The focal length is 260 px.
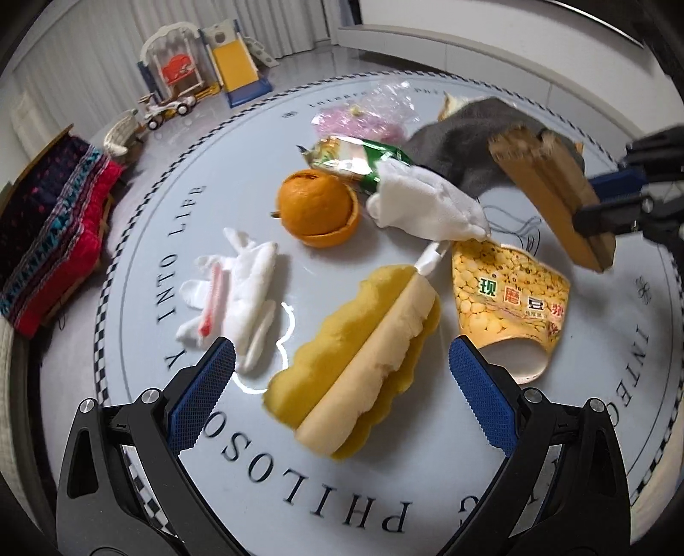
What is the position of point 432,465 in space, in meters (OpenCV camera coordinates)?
(0.051, 0.111, 0.116)

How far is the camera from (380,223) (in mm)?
173

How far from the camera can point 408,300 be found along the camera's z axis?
4.93 inches

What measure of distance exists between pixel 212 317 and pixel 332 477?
128 mm

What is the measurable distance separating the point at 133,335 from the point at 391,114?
13.11 inches

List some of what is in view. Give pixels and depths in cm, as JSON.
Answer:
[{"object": "green snack packet", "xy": [355, 158], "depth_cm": 18.6}, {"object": "squashed yellow paper cup", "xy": [509, 295], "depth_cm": 13.7}, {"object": "orange peel", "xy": [316, 210], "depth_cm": 17.3}, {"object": "white rag", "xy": [428, 205], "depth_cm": 14.1}, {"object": "yellow sponge duster", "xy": [364, 355], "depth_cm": 11.0}]

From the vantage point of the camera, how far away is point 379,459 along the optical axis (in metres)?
0.123

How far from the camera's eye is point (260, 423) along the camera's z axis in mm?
142

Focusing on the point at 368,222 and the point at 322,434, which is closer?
the point at 322,434

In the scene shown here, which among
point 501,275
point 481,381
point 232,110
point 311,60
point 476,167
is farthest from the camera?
point 311,60

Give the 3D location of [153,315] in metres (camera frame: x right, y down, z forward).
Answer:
(-0.176, 0.040, 0.196)

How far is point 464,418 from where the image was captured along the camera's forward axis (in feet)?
0.419

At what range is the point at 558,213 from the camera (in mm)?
106

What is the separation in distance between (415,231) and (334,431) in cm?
12.5

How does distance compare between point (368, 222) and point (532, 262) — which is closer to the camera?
point (532, 262)

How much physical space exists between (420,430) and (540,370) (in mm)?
77

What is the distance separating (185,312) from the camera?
0.194m

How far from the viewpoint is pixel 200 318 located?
174mm
